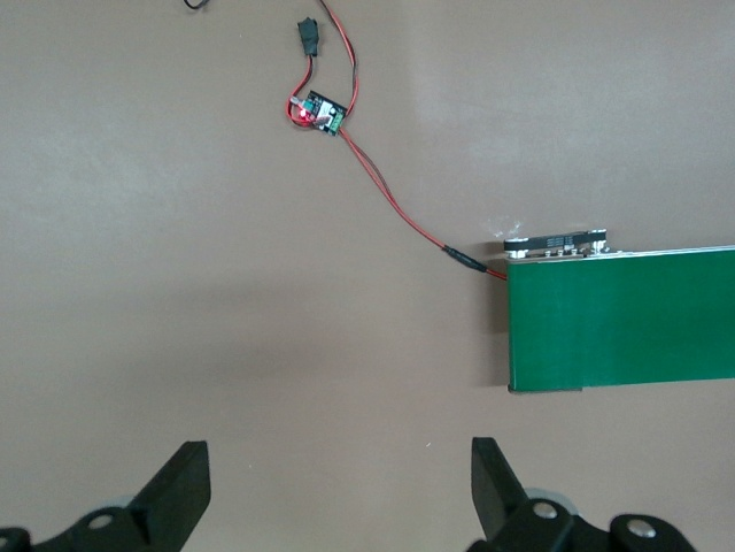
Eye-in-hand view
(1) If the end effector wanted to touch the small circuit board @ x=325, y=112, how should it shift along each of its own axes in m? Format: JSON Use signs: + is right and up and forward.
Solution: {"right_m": -0.044, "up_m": 0.227, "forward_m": 0.376}
